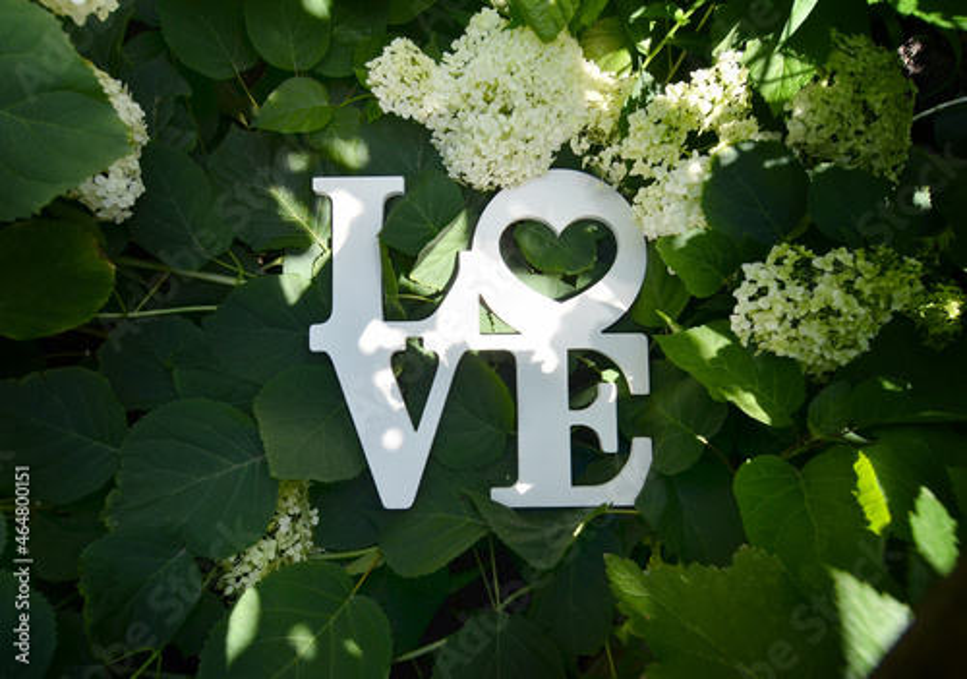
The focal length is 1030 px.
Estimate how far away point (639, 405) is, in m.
0.736
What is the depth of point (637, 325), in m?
0.752
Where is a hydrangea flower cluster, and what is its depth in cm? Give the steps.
Pixel: (492, 97)
Edge pixels: (370, 88), (600, 105)
Size in the image = √((600 - 370)² + (105 - 88)²) = 231 px
Physical size ≈ 16.4 cm
Distance from the camera = focal length · physical size / size in the image = 1030 · 16.4 / 231 = 73.1 cm
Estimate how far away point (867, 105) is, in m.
0.699
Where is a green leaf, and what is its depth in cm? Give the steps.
Pixel: (196, 478)
Edge pixels: (122, 449), (273, 509)
Size in the image = √((273 - 122)² + (509 - 449)²) = 162 px
Physical size ≈ 11.3 cm
Distance from the camera = focal length · physical size / size in the image = 1030 · 11.3 / 162 = 71.8 cm
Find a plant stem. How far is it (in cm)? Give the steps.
Pixel: (178, 273)
Edge pixels: (115, 260), (240, 283)
Size in the image = √((240 - 115)² + (283 - 260)²) = 127 px
Physical size ≈ 9.4 cm
Distance from the camera = focal length · physical size / size in the image = 1030 · 9.4 / 127 = 76.2 cm
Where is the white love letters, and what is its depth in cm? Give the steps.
Pixel: (461, 333)
Edge pixels: (333, 267), (650, 442)
Size in the image = √((650 - 333)² + (442 - 267)²) = 362 px
Physical size ≈ 25.7 cm
Distance from the camera = focal length · physical size / size in the image = 1030 · 25.7 / 362 = 73.1 cm
